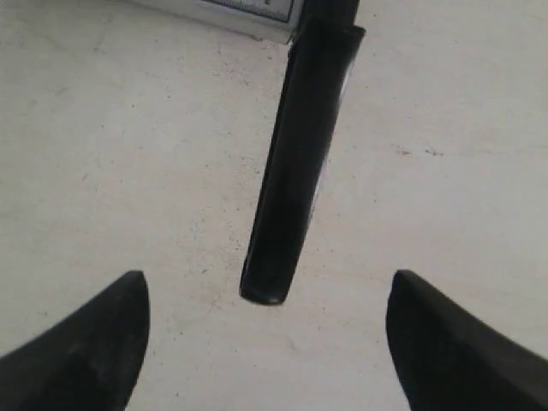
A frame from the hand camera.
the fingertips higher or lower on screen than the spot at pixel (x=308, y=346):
Higher.
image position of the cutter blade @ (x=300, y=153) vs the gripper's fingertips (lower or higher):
Higher.
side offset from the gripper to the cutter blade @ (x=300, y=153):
Right: 0.7 cm.
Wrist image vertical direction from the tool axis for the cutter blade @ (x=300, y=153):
Up.
